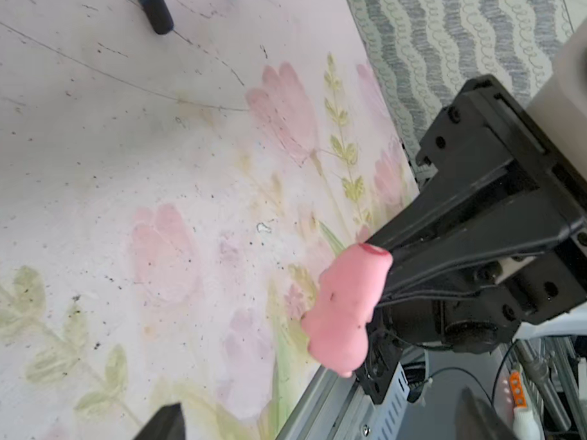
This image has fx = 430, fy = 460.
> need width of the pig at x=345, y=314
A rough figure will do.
About 22 millimeters across.
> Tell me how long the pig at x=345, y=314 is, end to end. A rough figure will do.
It's about 44 millimeters long.
